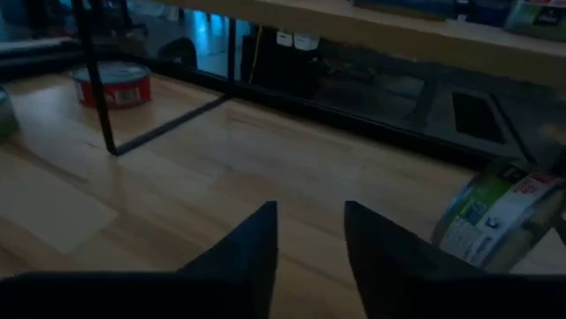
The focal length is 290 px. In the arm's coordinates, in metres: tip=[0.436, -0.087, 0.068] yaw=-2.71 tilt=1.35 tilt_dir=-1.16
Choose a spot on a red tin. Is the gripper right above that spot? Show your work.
Red tin: at (112, 84)
Spot straight below the gripper: below the image
Offset right in the image ~ -0.205 m
Offset up in the image ~ 0.243 m
Image right, in the arm's axes = (cos(yaw), sin(yaw)) = (cos(-2.71), sin(-2.71)) = (-0.908, -0.418)
Image up, in the arm's axes = (-sin(yaw), cos(yaw)) = (0.418, -0.908)
Move = offset right * image right + offset up * image up = -0.205 * (-0.908, -0.418) + 0.243 * (0.418, -0.908) = (0.288, -0.135) m
New position = tip + move = (0.436, -0.087) + (0.288, -0.135) = (0.724, -0.222) m
Distance to move = sqrt(0.288**2 + (-0.135)**2) = 0.318 m
Lined up (within 0.02 m)? 0.318 >= 0.02, so no
